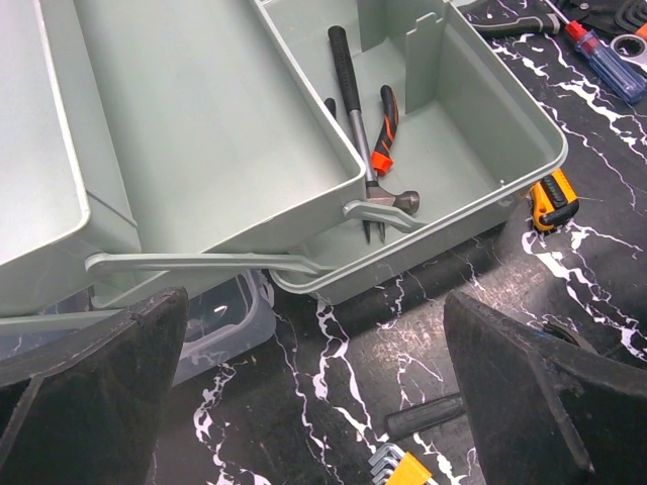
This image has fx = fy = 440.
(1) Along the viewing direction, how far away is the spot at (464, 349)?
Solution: 13.0 cm from the camera.
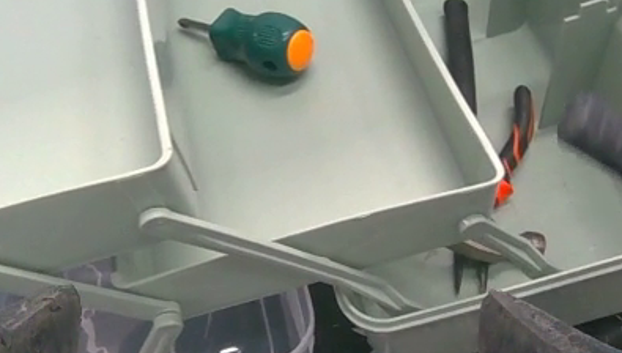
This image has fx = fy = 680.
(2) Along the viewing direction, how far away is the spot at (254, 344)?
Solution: 43.1 cm from the camera.
